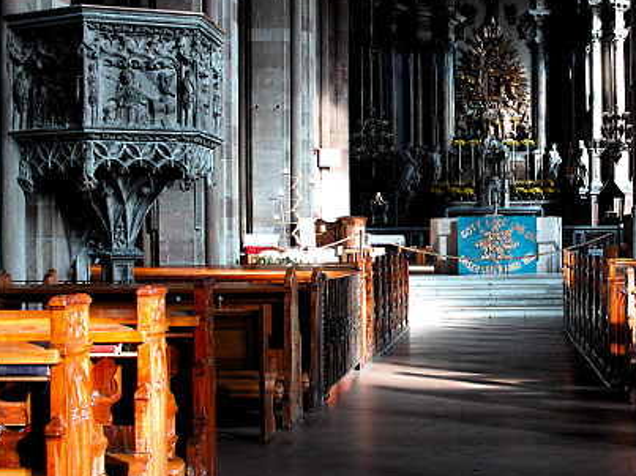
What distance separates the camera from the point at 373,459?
6506 millimetres

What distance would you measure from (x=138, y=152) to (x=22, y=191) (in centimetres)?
82

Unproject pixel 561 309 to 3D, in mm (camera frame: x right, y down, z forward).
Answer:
(3925, 1168, 18428)

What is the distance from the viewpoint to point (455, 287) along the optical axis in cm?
1970

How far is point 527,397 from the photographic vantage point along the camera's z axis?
28.4ft

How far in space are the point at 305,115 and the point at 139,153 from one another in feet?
39.8

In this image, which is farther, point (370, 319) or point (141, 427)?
point (370, 319)

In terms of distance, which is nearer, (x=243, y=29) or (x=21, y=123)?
(x=21, y=123)

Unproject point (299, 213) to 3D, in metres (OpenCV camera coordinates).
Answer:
(-0.31, -0.43, 20.49)

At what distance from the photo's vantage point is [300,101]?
19817mm

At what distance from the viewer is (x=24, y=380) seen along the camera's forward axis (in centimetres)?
415

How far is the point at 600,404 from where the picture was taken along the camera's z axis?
8.26 metres

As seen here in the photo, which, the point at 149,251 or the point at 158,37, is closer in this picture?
the point at 158,37

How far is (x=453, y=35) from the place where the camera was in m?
33.1

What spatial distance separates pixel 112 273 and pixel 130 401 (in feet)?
10.4

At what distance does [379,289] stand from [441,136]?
19997mm

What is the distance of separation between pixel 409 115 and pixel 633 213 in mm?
17665

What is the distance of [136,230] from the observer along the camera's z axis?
27.6ft

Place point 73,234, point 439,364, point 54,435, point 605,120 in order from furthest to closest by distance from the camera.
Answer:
point 605,120, point 439,364, point 73,234, point 54,435

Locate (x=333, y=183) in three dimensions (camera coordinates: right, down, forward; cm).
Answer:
(34, -112, 2385)

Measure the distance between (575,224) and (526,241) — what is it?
795 centimetres

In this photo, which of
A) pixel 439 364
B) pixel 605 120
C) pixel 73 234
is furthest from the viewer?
pixel 605 120

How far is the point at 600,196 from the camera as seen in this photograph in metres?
29.5
